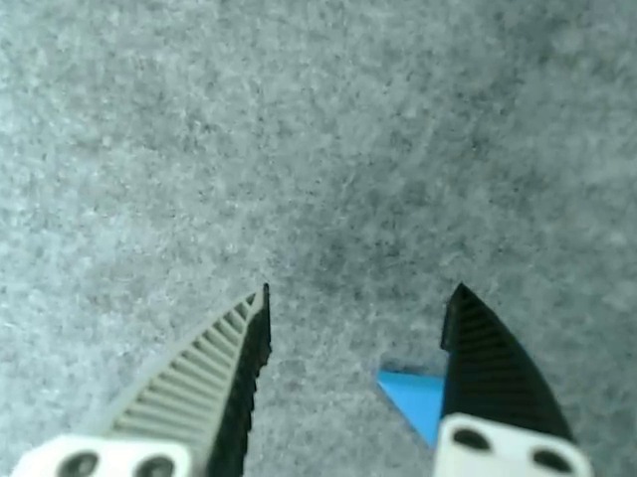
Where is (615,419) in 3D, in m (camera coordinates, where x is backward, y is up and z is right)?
(-0.143, -0.058, 0.097)

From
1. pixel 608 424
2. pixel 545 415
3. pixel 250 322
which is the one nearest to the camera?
pixel 545 415

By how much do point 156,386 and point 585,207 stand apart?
123 mm

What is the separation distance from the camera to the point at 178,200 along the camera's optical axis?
139mm

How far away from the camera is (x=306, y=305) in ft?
0.466

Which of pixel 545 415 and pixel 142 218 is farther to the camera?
pixel 142 218

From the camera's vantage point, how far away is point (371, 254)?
5.43 inches

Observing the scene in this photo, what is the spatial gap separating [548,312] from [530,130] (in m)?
0.054

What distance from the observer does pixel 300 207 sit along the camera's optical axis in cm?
13.7

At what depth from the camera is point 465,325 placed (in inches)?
4.30

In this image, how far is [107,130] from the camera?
0.137m

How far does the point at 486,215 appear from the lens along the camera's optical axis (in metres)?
0.134

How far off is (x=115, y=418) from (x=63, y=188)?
0.282ft

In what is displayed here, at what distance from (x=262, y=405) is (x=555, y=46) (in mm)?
137

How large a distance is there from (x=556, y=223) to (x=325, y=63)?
8.1 cm

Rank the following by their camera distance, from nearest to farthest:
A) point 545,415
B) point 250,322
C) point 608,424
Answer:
point 545,415
point 250,322
point 608,424

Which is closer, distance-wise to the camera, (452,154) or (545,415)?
(545,415)

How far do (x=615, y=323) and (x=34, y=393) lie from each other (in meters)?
0.187

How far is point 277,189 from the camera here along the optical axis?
137 mm

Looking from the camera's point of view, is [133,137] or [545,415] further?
[133,137]

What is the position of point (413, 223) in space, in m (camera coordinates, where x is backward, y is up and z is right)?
(-0.135, 0.004, 0.031)

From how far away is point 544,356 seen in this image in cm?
14.0

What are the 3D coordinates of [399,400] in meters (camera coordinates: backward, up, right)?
(-0.134, -0.049, 0.027)
